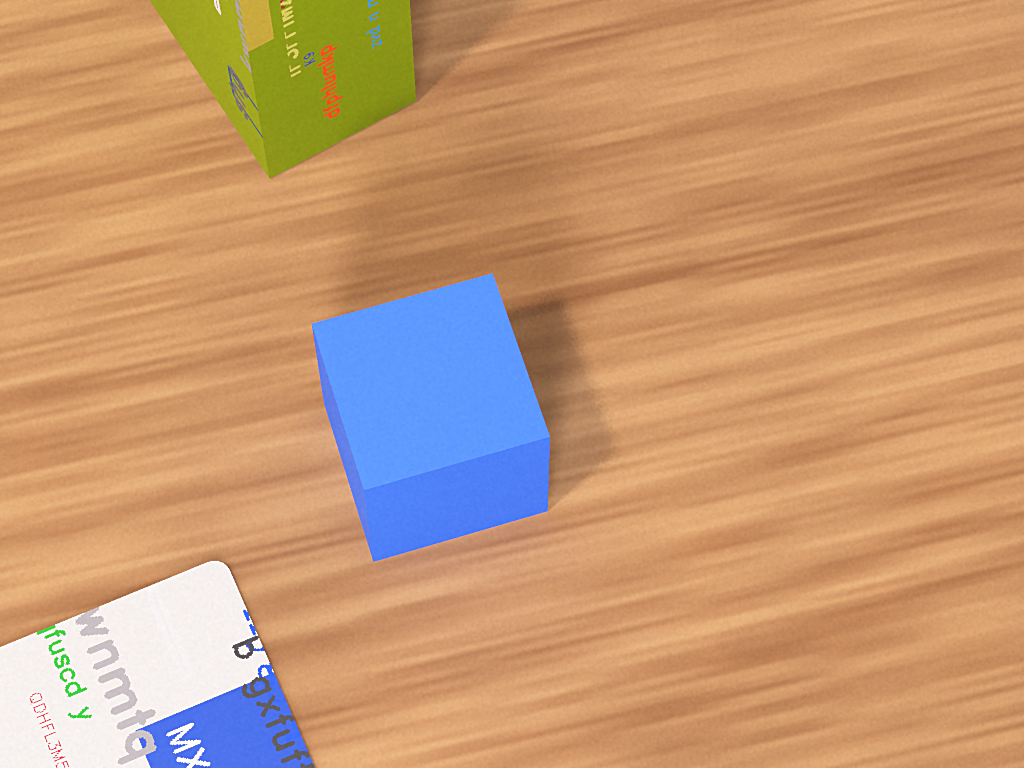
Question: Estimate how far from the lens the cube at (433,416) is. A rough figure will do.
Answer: Around 47 centimeters

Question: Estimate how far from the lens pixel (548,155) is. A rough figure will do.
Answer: Around 54 centimeters

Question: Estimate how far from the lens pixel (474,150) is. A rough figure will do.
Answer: Around 54 centimeters

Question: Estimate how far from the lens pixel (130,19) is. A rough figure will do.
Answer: Around 55 centimeters

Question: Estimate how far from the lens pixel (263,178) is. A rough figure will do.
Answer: Around 53 centimeters

